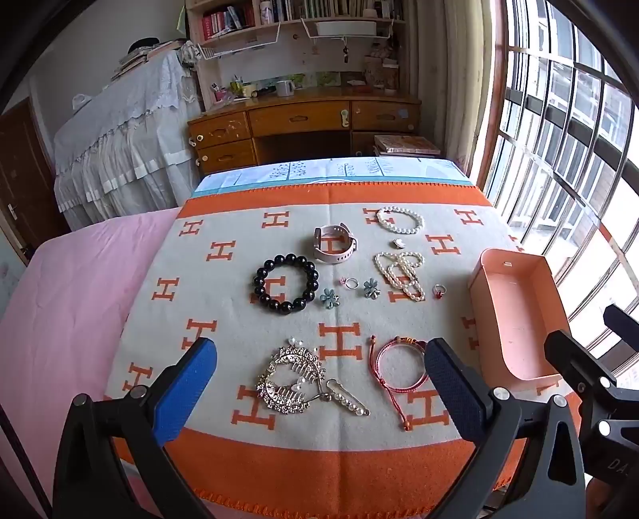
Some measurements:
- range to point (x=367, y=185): 46.3 cm.
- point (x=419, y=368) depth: 22.7 cm.
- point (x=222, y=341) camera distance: 26.9 cm.
